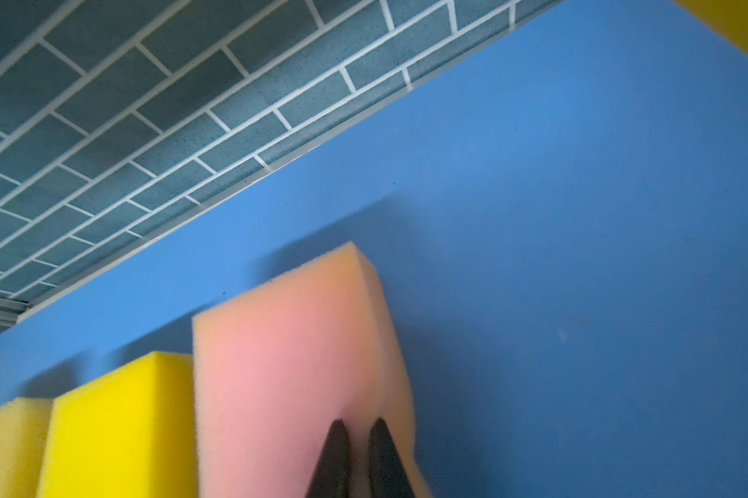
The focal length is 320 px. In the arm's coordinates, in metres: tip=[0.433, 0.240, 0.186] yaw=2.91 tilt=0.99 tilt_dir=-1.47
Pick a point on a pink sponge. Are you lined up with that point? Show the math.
Pink sponge: pixel (285, 373)
Where the gripper would land if lowered vertically: (383, 431)
Offset right in the picture ≈ -0.018 m
Offset up in the picture ≈ 0.017 m
Picture right, in the arm's axes = (cos(yaw), sin(yaw)) = (cos(2.91), sin(2.91)) = (-0.973, 0.230)
Picture up, in the arm's axes = (-sin(yaw), cos(yaw)) = (-0.230, -0.973)
Move = offset right × picture right + offset up × picture up = -0.018 × (-0.973, 0.230) + 0.017 × (-0.230, -0.973) = (0.014, -0.021) m
Target = tip + move = (0.433, 0.240) + (0.014, -0.021) = (0.447, 0.219) m
Distance to move = √(0.014² + (-0.021)²) = 0.025 m
Lined up (within 0.02 m)? 0.025 ≥ 0.02, so no
